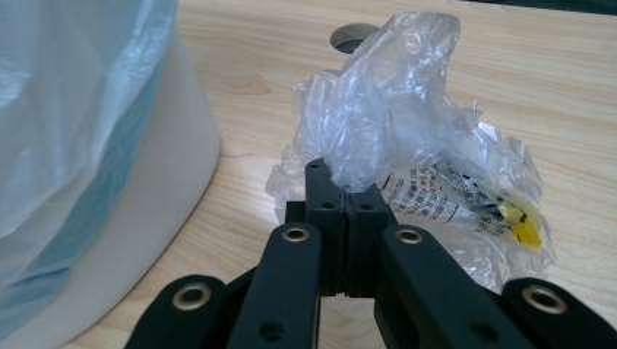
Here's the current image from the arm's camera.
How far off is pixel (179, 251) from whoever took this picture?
7.2 in

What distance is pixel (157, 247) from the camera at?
6.9 in

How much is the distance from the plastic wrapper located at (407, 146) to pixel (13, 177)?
4.6 in

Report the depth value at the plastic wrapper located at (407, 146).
4.6 in

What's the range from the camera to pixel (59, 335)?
5.9 in

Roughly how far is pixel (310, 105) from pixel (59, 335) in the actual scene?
6.3 in

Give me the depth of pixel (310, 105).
5.2 in

